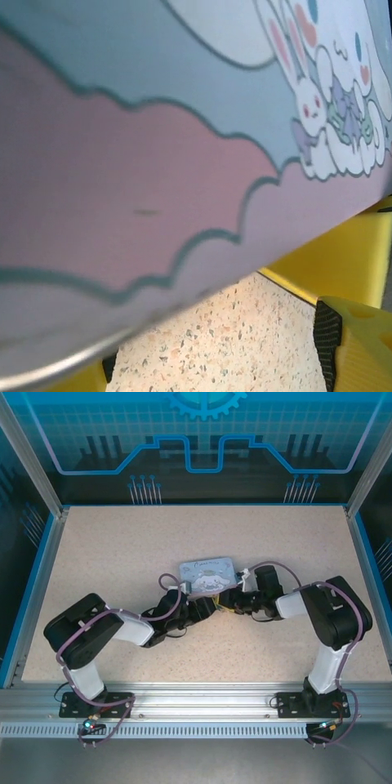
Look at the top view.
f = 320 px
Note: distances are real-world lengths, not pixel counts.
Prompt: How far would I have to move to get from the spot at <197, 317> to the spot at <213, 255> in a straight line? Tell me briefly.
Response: approx 8.5 cm

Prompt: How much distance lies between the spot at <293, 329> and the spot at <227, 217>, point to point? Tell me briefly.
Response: 16.9 cm

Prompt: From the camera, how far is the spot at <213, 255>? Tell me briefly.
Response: Approximately 6.3 cm.

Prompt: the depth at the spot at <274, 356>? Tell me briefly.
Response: 18.0 cm or so.

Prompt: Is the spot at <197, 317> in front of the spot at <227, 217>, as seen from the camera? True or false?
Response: False

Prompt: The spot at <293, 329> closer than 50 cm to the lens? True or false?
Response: True

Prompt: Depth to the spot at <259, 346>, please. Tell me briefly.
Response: Depth: 17.1 cm.

